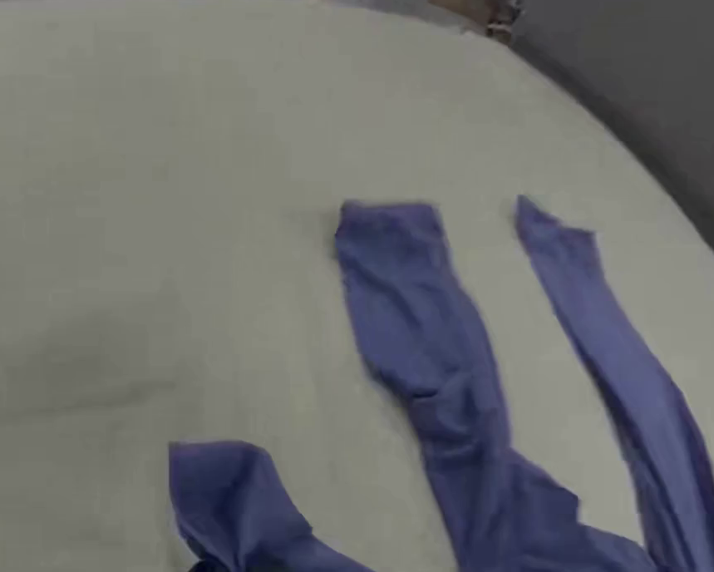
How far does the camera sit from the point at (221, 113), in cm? 50.9 cm
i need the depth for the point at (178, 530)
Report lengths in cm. 21.7 cm
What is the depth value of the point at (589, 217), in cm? 63.1 cm
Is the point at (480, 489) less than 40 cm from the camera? Yes
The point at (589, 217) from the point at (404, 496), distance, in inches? 20.3 in
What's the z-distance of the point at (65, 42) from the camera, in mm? 573 mm
